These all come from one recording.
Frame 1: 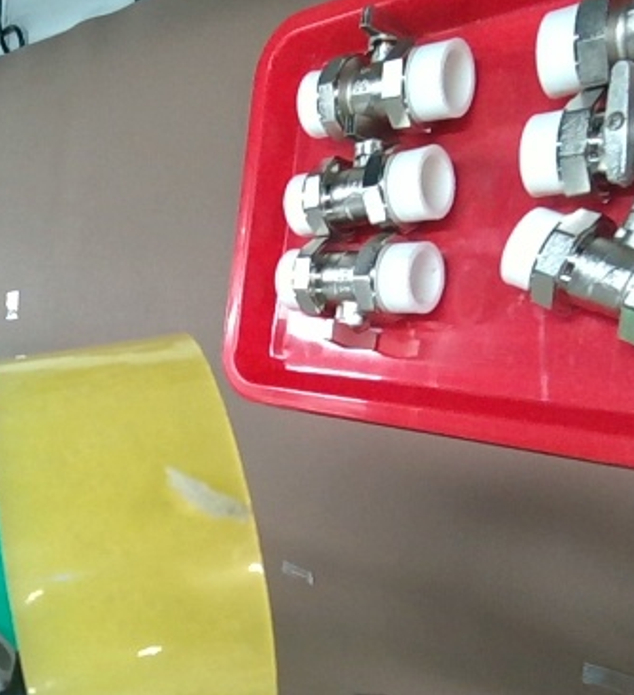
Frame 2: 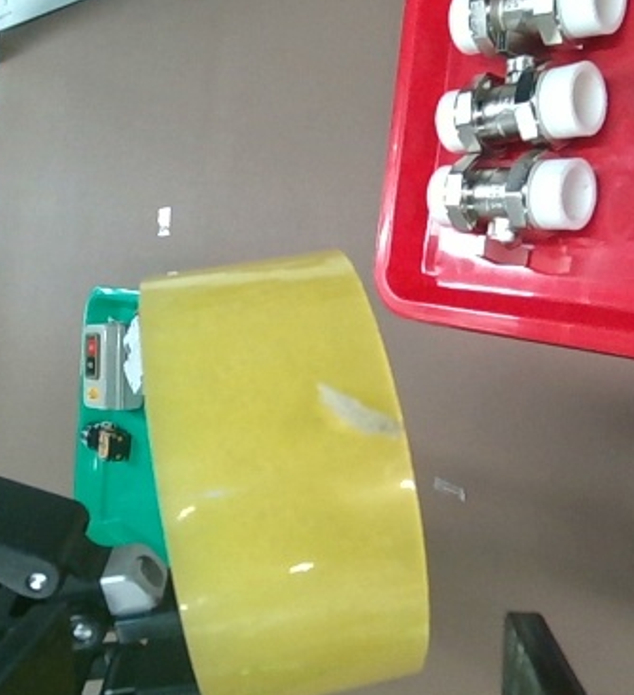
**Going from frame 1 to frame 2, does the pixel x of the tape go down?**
No.

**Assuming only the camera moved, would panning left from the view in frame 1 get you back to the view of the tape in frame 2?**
Yes.

